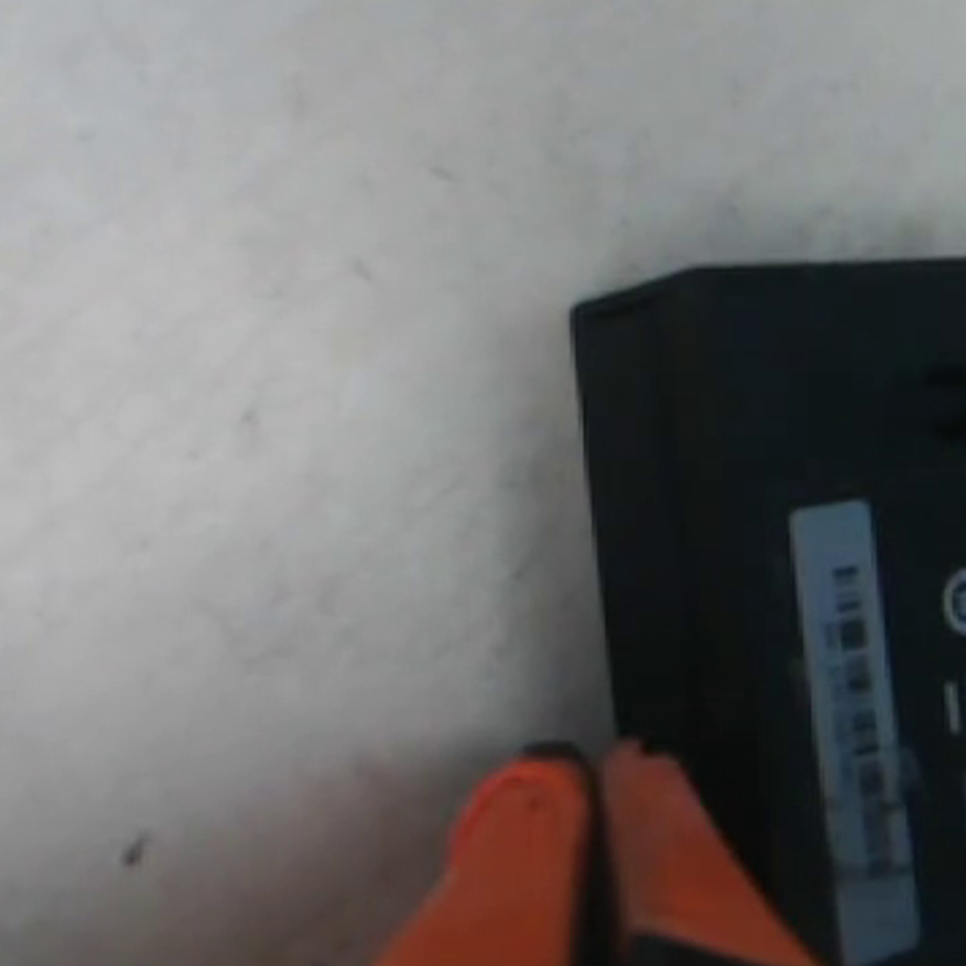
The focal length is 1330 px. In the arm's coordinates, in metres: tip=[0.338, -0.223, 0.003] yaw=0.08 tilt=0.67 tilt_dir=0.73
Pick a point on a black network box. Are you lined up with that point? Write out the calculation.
Black network box: at (894, 679)
Going straight down, the gripper lands at: (534, 814)
Gap right in the picture ≈ 0.022 m
Gap up in the picture ≈ 0.014 m
Picture right, in the arm's axes = (cos(yaw), sin(yaw)) = (cos(0.08), sin(0.08)) = (0.997, 0.080)
Picture up, in the arm's axes = (-sin(yaw), cos(yaw)) = (-0.080, 0.997)
Move = gap right * picture right + gap up * picture up = 0.022 * (0.997, 0.080) + 0.014 * (-0.080, 0.997) = (0.021, 0.016) m
New position = tip + move = (0.338, -0.223) + (0.021, 0.016) = (0.359, -0.207) m
Length of the move = sqrt(0.021^2 + 0.016^2) = 0.026 m
Lined up (within 0.02 m)? 0.026 >= 0.02, so no
